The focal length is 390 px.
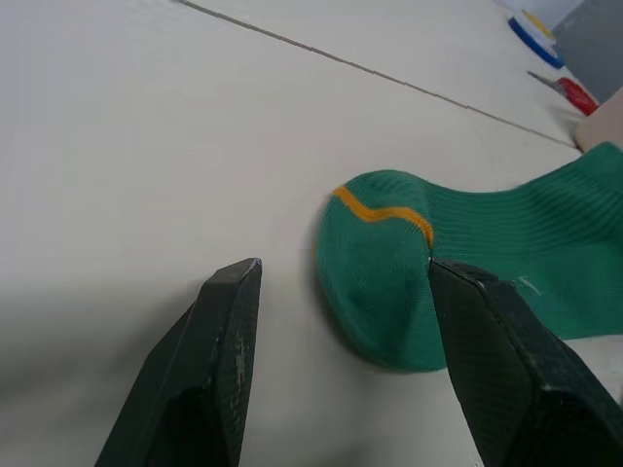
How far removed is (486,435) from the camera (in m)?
0.068

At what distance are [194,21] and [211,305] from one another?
144mm

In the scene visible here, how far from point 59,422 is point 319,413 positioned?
58 millimetres

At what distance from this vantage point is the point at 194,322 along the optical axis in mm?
66

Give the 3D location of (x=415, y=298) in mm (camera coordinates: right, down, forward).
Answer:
(29, 18, 107)

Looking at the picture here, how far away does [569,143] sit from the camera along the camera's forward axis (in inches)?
14.69

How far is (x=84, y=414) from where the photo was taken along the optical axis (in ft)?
0.250

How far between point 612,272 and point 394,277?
5.01 inches

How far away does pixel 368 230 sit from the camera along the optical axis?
0.386 feet

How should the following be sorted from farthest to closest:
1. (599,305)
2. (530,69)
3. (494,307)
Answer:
(530,69) > (599,305) > (494,307)

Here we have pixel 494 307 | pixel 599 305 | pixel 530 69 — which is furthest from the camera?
pixel 530 69

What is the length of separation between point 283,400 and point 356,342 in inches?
0.96

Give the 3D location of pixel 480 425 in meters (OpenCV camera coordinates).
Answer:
(0.031, 0.035, 0.069)

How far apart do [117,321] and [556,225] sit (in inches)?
6.93

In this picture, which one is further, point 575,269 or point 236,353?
point 575,269

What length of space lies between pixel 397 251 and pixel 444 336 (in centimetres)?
3.0

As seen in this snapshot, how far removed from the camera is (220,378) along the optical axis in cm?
5.9

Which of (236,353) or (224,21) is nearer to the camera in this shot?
(236,353)

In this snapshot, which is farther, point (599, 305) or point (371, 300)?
point (599, 305)

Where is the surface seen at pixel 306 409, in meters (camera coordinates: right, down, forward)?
(-0.001, 0.045, 0.098)

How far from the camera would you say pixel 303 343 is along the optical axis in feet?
0.351

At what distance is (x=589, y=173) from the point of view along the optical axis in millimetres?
181

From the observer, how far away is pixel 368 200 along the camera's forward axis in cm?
12.7
